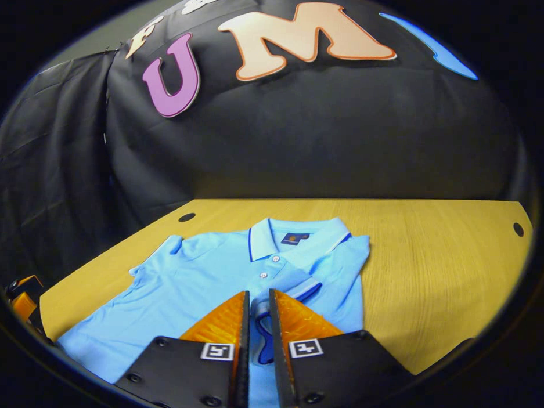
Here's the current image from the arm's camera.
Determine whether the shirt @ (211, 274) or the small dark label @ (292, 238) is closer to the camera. the shirt
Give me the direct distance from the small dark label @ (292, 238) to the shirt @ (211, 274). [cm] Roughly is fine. 15 centimetres
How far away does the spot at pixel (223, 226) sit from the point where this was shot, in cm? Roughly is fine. 40 centimetres
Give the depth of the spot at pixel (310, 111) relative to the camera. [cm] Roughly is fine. 33 centimetres
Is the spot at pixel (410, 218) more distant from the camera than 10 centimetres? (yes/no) yes
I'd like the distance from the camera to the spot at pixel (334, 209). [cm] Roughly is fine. 38 centimetres
